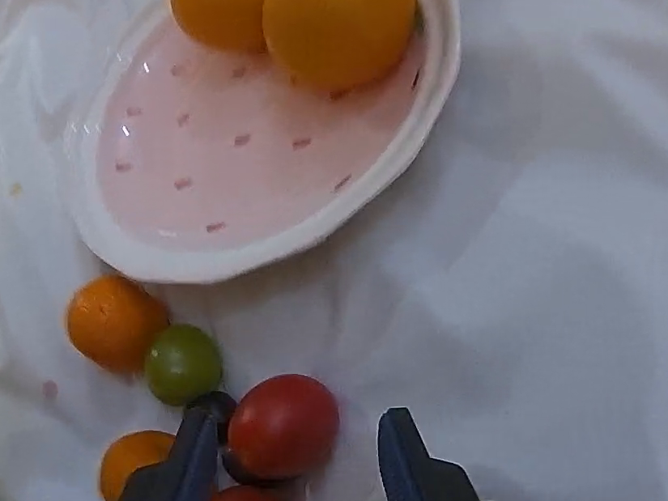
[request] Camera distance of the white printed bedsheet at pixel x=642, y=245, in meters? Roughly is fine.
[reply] 0.11 meters from the camera.
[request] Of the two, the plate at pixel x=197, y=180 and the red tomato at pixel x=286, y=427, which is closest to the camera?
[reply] The nearer one is the red tomato.
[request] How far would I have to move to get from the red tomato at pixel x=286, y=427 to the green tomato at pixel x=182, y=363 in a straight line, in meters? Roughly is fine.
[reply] It comes to 0.06 meters.
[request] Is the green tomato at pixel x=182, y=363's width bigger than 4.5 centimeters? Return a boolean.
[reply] false
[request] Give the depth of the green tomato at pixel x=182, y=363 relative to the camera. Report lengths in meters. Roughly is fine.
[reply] Close to 0.18 meters.
